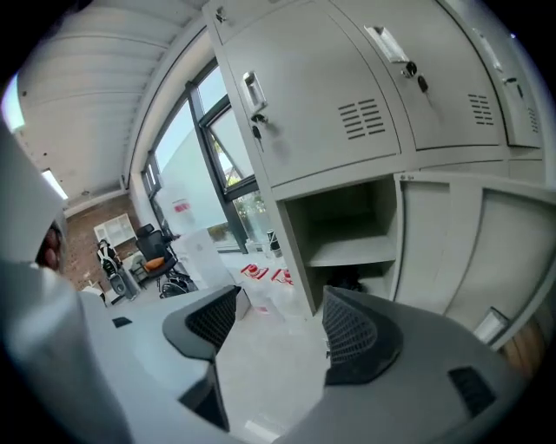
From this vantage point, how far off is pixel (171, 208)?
roughly 934 millimetres
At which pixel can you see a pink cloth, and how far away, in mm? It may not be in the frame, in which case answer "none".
none
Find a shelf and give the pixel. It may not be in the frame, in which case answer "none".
(353, 251)
